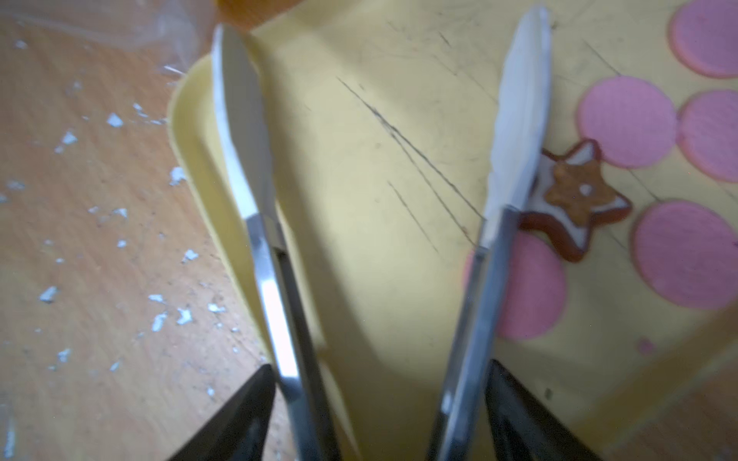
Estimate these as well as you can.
Operator: Is a small leftward camera yaw a good way to centre the pink round cookies? Format: JSON
Robot: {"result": "no"}
Operator: A card covers exactly one half of the image, left or right. Which half must it be if the pink round cookies is showing? Format: JSON
Robot: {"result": "left"}
